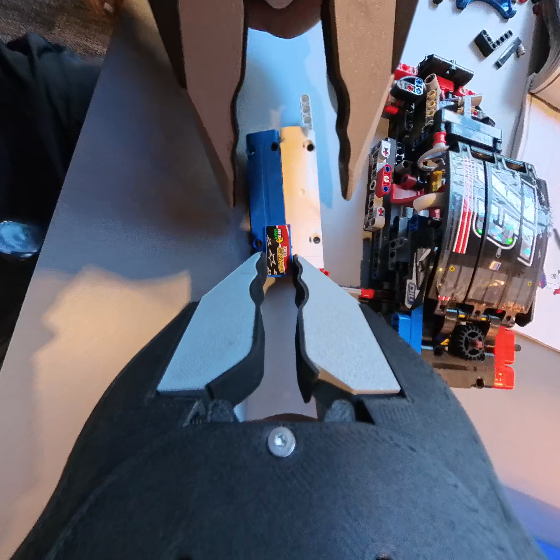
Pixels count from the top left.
> How do point (100,33) and point (157,143) compare, which is closer to the camera?
a) point (100,33)
b) point (157,143)
b) point (157,143)
> Give the depth of the white panel at (303,187) relative to the camera.
a) 6.1 centimetres
b) 15.9 centimetres
c) 9.9 centimetres
d) 3.8 centimetres
b) 15.9 centimetres
> If I'm looking through this camera, how far away is the blue panel at (263,181)?
a) 15.8 centimetres
b) 24.5 centimetres
a) 15.8 centimetres
> What's the camera depth reading for point (245,169)?
a) 31.6 centimetres
b) 17.5 centimetres
b) 17.5 centimetres
> For this image, is the camera closer to point (518,75) or not, when compared with point (432,290)?
a) No
b) Yes
a) No
> Between point (143,235) and point (254,44), which is nearer the lens?
a) point (143,235)
b) point (254,44)
a) point (143,235)
> Find the real distance, not the image one, between the white panel at (303,187) and the blue panel at (263,181).
a) 0.8 centimetres
b) 1.4 centimetres
c) 5.0 centimetres
d) 2.7 centimetres
d) 2.7 centimetres
